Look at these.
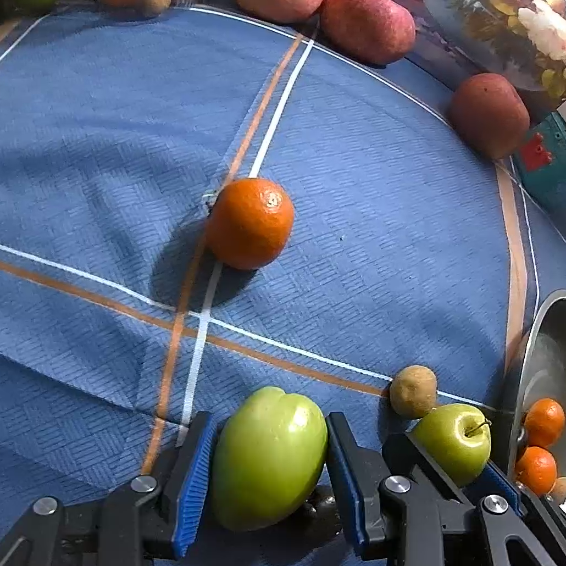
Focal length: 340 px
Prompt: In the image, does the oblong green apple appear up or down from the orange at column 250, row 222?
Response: down

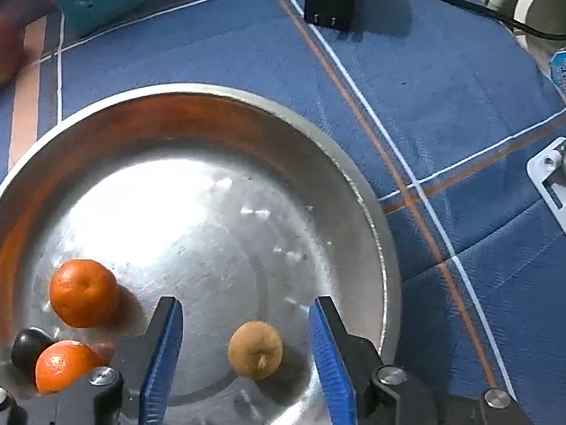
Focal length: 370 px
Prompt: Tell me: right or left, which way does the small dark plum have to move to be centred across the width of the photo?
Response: right

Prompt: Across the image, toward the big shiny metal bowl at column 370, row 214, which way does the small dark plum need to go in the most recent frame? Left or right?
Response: right

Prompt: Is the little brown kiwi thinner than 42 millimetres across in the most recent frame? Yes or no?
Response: yes

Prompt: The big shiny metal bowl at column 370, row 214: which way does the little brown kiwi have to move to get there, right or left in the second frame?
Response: right

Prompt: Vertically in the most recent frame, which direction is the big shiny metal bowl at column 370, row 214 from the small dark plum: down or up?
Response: up

